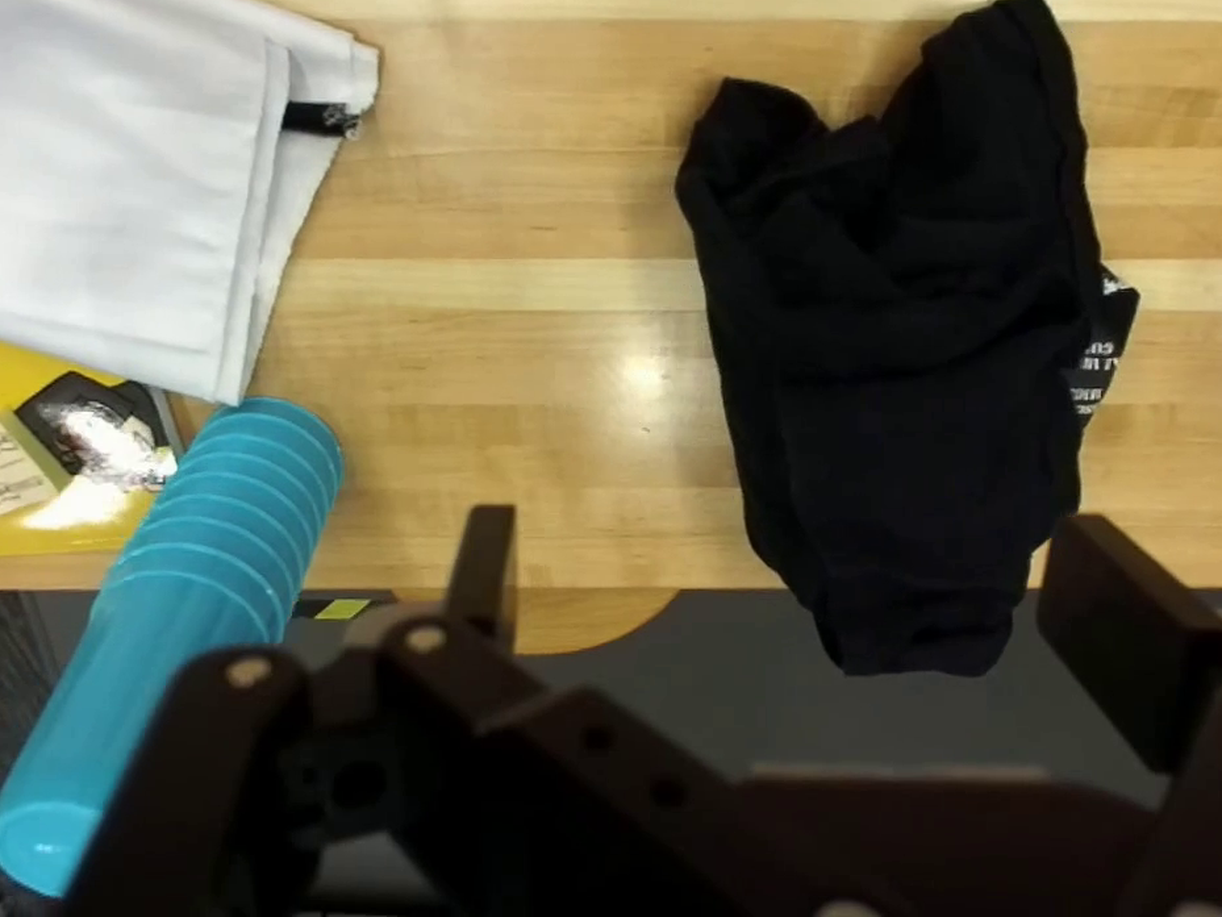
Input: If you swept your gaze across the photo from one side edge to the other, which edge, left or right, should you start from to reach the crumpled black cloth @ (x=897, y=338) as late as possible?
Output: Left
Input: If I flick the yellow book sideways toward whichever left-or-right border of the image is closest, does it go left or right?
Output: Left
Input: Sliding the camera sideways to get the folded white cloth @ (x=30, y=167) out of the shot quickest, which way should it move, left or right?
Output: Right
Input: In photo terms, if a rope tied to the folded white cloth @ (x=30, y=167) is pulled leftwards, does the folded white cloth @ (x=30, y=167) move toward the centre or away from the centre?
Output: Away from the centre
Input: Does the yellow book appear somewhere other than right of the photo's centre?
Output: Yes
